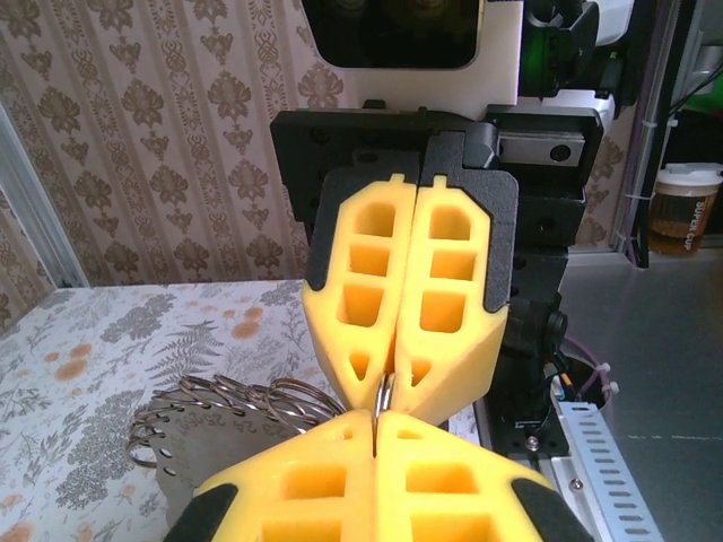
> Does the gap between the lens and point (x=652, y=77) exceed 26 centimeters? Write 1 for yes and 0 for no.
1
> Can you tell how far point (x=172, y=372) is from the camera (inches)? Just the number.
23
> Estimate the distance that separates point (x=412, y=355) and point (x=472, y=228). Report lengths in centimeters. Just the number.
4
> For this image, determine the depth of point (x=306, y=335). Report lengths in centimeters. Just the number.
62
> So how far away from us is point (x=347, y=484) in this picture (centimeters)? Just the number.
6
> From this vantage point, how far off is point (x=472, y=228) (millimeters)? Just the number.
114
